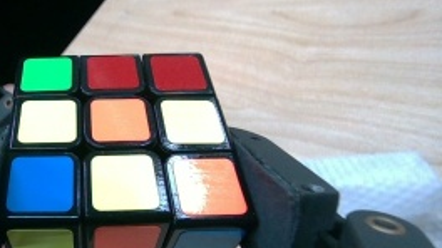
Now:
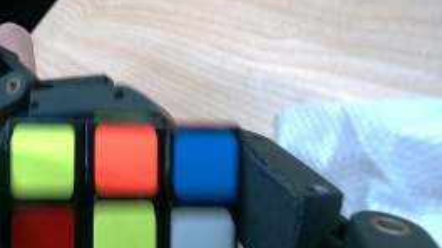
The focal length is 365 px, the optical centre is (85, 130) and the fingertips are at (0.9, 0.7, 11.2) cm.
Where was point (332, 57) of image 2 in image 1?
[281, 123]
